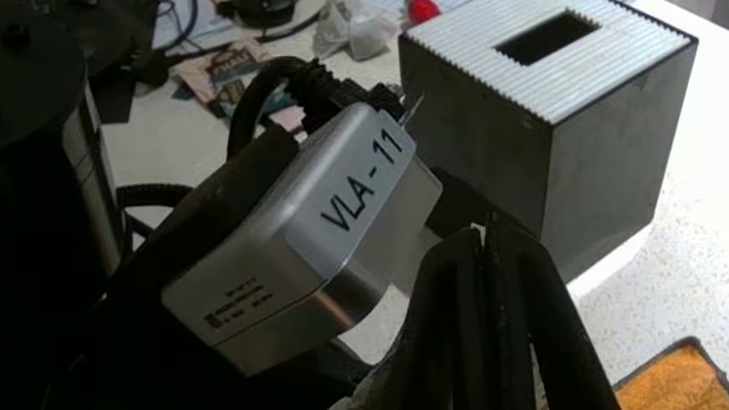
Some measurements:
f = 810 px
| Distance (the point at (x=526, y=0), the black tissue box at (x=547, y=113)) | 12.1 centimeters. |
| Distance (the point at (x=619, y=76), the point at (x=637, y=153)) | 6.8 centimeters. |
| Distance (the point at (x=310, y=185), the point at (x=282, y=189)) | 0.8 centimeters. |
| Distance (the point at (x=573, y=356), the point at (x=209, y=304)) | 8.2 centimeters. |
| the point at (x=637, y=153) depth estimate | 52.1 centimeters. |
